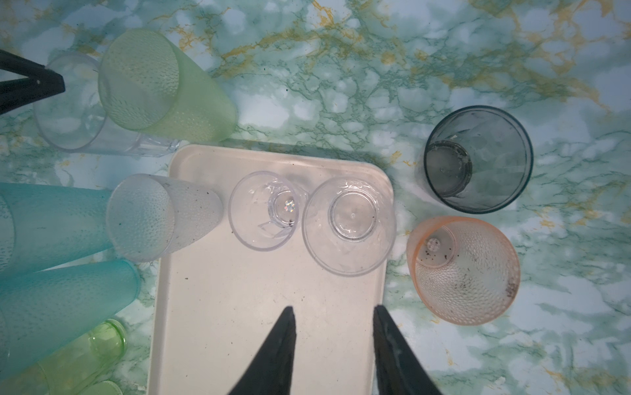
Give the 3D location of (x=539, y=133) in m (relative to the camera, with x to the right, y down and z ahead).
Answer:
(0.209, -0.055, 0.224)

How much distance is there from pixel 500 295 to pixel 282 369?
0.569 feet

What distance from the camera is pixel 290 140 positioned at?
0.26 m

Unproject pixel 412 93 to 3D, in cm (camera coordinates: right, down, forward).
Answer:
(8.7, -10.0, 24.2)

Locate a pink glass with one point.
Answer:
(464,270)

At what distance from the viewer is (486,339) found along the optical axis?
232 mm

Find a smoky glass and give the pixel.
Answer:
(479,157)

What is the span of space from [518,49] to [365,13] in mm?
162

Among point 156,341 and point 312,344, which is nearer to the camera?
point 312,344

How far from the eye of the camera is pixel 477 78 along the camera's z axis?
0.763ft

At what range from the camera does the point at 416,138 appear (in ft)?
0.79

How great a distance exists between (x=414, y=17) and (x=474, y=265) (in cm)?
24.8

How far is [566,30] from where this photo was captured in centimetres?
22.0

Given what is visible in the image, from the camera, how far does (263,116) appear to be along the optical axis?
0.873ft

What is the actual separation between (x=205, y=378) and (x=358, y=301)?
0.703 ft

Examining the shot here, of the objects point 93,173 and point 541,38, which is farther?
point 93,173

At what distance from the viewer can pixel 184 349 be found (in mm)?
279

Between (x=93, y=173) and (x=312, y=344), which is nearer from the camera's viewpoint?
(x=312, y=344)

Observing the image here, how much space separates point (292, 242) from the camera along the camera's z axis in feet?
0.85
